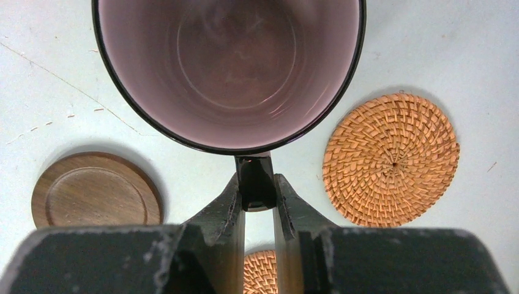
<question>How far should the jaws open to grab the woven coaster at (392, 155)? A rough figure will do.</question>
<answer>0.11m.</answer>
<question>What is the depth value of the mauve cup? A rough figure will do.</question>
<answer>0.14m.</answer>
